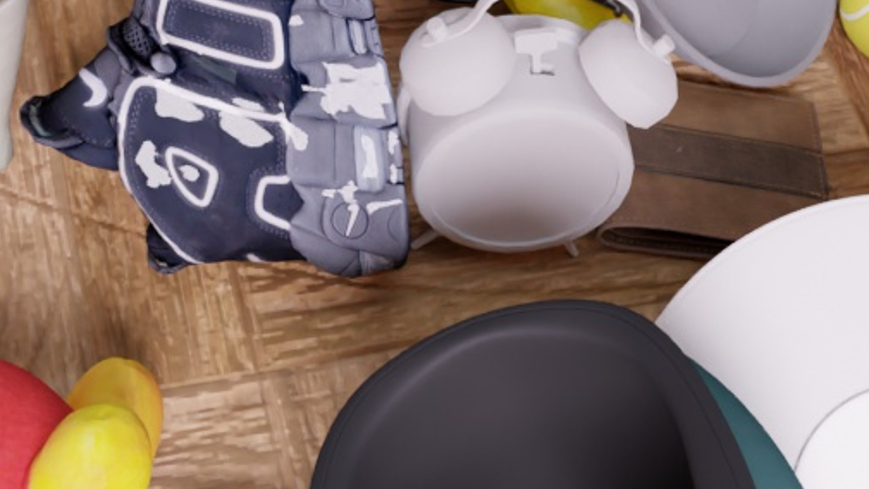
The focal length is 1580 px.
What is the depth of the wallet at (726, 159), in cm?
77.1
